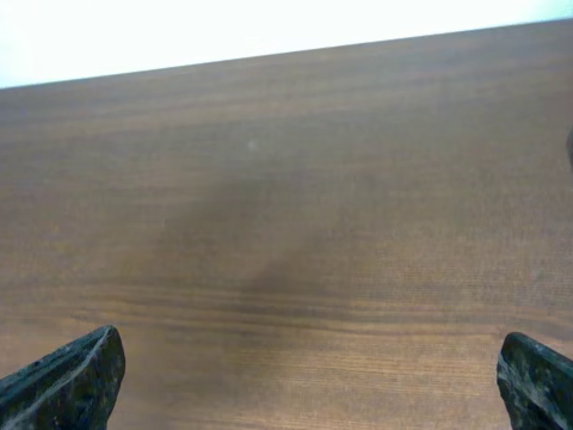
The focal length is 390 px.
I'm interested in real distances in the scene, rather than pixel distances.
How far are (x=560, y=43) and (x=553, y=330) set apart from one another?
0.376 meters

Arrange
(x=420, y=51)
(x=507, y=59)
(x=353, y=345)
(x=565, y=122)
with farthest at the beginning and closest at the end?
(x=420, y=51) > (x=507, y=59) > (x=565, y=122) > (x=353, y=345)

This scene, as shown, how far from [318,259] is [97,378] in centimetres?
27.6

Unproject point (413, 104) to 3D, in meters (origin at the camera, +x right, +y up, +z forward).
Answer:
(0.150, 0.130, 0.446)

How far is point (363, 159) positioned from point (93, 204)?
1.044 feet

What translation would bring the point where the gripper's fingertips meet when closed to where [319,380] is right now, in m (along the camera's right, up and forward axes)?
(0.018, -0.090, 0.195)

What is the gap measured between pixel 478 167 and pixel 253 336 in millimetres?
265

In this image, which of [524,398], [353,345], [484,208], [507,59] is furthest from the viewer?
[507,59]

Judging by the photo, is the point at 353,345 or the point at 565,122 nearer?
the point at 353,345

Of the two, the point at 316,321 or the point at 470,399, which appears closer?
the point at 470,399

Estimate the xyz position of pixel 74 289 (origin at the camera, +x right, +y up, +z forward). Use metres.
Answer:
(-0.211, -0.074, 0.401)

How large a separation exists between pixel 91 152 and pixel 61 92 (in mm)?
202

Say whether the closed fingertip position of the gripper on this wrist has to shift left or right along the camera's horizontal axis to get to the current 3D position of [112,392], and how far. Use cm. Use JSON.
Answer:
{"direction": "left", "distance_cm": 4.7}

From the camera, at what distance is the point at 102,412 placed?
0.088 m

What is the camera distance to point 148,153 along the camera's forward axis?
0.508 metres

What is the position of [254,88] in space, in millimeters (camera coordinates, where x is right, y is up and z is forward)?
(-43, 174, 539)

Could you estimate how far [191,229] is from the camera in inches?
16.17

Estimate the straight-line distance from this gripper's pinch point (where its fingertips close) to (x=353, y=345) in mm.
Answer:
220

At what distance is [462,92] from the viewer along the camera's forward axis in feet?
1.441

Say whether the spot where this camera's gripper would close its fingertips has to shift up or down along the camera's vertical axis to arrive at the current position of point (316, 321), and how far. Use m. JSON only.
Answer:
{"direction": "down", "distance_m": 0.053}

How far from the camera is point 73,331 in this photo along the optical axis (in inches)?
14.58

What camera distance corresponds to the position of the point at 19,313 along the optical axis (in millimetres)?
399

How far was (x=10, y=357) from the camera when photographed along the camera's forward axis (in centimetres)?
37.0

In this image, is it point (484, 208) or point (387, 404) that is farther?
point (484, 208)

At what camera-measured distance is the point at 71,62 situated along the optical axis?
0.654 metres

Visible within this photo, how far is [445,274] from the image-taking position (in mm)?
314

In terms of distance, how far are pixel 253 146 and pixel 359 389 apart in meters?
0.297
